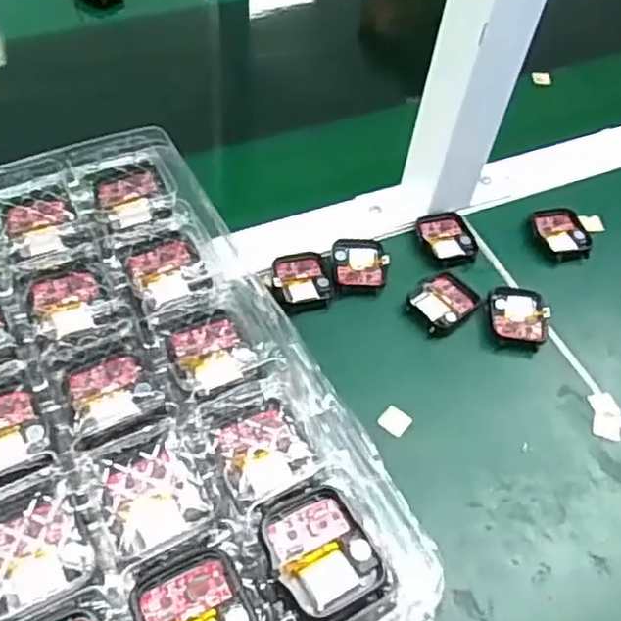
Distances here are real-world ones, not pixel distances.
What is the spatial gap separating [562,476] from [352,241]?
0.203 meters

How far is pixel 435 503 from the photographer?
1.252ft

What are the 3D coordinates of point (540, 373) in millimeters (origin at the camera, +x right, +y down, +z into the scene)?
(146, 40, 435)

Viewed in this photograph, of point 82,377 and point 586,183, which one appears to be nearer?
point 82,377

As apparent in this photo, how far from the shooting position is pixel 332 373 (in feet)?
1.406

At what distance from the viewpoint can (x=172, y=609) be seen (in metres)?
0.229

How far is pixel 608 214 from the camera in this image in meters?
0.527

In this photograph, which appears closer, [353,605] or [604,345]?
[353,605]

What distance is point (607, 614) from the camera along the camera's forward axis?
1.156 feet

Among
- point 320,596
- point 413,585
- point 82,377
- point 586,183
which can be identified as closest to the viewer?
point 320,596

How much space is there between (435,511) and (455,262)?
0.179 metres

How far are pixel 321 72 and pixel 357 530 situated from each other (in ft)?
4.431

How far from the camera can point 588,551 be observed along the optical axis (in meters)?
0.371

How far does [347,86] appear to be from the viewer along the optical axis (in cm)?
146.2

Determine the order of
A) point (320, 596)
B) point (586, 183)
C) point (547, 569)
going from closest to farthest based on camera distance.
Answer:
point (320, 596), point (547, 569), point (586, 183)

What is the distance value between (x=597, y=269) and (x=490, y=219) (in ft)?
0.273

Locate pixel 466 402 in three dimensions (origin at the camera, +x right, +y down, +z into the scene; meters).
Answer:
(0.096, 0.057, 0.419)

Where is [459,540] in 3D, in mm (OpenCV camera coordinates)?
(82, 126, 371)

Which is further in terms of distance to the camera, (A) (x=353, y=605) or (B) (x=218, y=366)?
(B) (x=218, y=366)

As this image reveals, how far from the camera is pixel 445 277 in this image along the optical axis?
46.7cm

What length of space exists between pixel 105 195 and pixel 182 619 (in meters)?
0.229

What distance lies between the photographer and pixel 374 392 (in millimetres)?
421

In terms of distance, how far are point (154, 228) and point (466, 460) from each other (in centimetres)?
22.3
